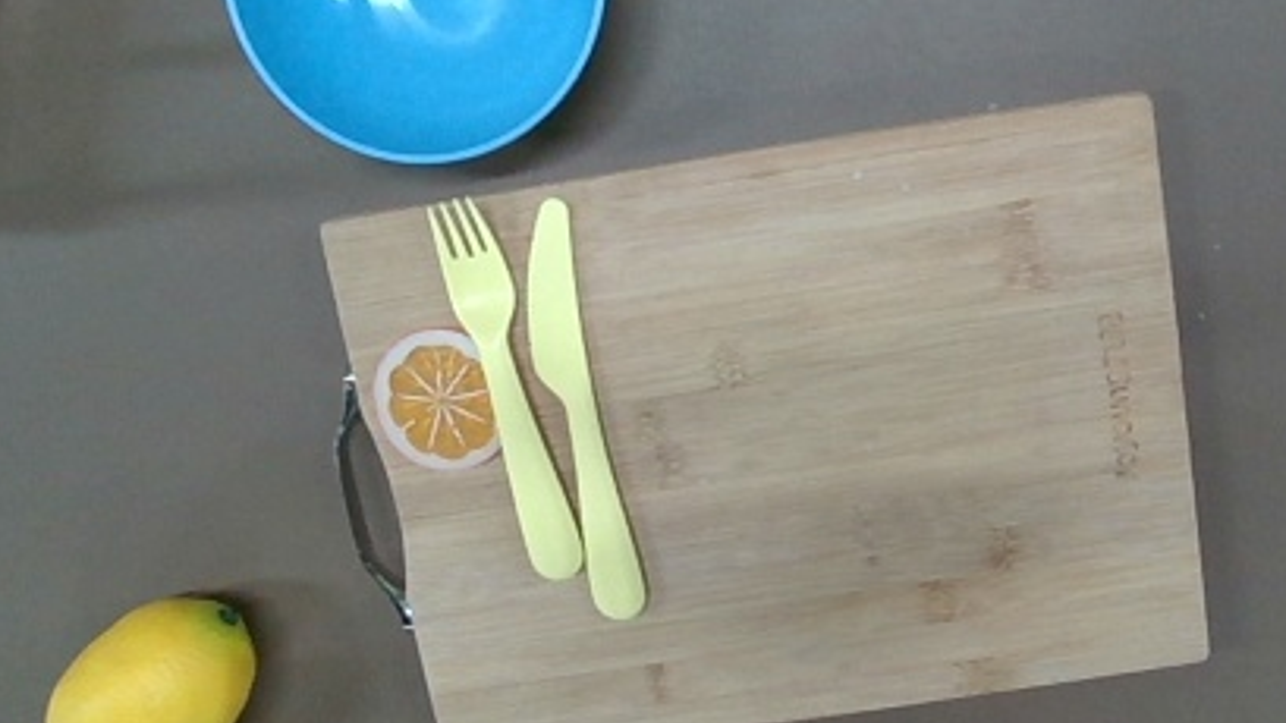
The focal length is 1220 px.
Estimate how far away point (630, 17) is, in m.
0.478
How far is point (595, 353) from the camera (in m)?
0.488
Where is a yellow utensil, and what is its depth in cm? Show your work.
Position in the image: (473, 259)
Opposite edges: (454, 203), (569, 575)
Apparent span = sqrt((569 - 454)^2 + (575 - 203)^2) = 389 px
True span ≈ 15.7 cm
Distance = focal length * true span / apparent span = 1220 * 15.7 / 389 = 49.2 cm
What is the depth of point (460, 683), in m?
0.514
